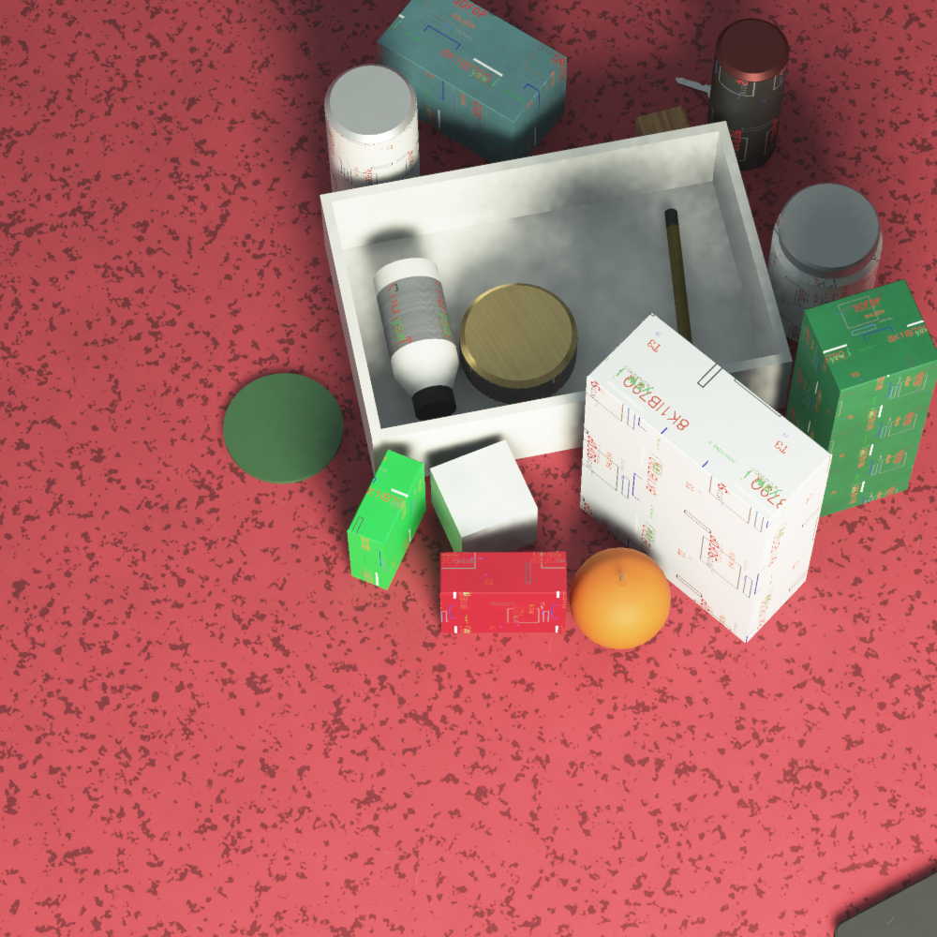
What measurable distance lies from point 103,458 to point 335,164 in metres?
0.272

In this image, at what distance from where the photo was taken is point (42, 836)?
2259 mm

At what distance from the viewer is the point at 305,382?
239.9 centimetres

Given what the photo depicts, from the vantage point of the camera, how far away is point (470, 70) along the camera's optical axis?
242.4 centimetres

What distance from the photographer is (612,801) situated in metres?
2.266

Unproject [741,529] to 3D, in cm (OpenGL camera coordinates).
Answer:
(17.9, -4.0, -216.8)

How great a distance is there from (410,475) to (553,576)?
0.122m

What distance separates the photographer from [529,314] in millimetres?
2383

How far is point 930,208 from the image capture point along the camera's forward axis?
2.461 meters

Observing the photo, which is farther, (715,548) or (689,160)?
(689,160)

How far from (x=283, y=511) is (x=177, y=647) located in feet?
0.416

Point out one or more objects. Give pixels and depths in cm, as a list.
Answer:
- box (387, 519): 227.0 cm

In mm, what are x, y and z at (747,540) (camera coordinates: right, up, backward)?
(183, -47, -2173)

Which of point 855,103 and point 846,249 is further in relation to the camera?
point 855,103

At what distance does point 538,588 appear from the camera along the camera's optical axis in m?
2.256

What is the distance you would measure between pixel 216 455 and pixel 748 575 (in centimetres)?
41.0

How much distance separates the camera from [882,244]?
2.338 metres
